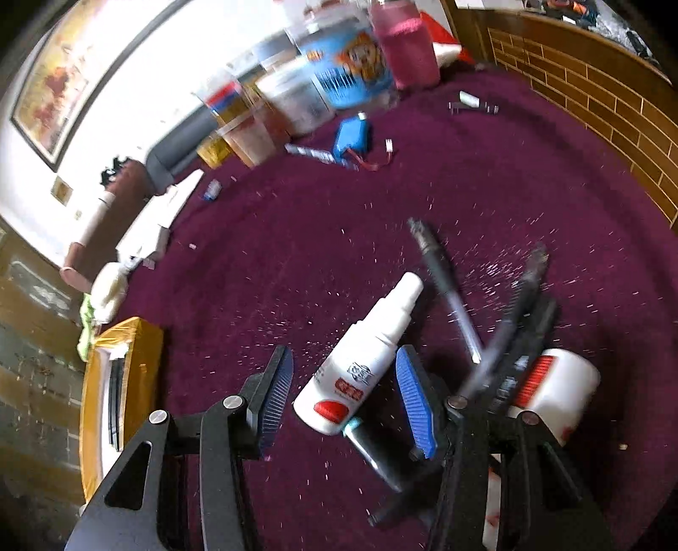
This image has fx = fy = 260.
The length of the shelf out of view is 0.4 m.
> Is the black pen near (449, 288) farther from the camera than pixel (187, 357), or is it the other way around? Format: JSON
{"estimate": "pixel (187, 357)"}
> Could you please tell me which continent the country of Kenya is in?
Kenya is in Africa.
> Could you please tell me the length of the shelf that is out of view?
The shelf that is out of view is 0.4 m long.
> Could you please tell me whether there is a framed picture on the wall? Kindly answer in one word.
Yes
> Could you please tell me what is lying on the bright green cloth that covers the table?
The cloth covering the table is actually dark purple rather than bright green, and pens and bottles are among the things lying on it.
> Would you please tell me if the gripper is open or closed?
The gripper is open.
